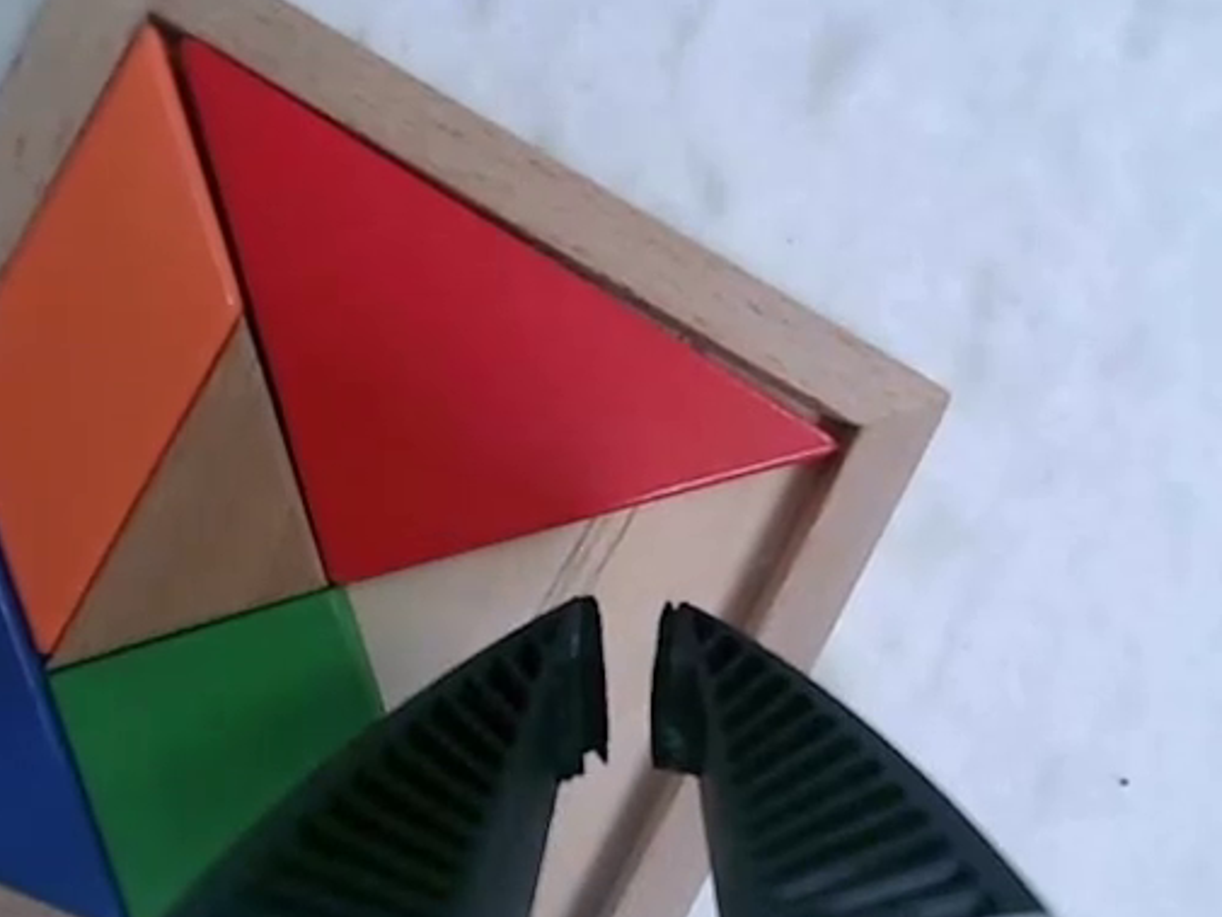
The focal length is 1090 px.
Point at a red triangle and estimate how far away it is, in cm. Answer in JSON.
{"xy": [458, 354], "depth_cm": 14.6}
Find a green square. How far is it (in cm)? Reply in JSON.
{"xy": [204, 729], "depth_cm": 14.4}
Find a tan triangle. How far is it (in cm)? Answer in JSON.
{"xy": [204, 523], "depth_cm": 14.2}
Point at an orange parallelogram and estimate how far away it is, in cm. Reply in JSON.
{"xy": [95, 330], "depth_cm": 13.9}
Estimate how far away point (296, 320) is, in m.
0.143
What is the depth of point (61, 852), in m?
0.141
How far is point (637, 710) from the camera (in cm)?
15.6
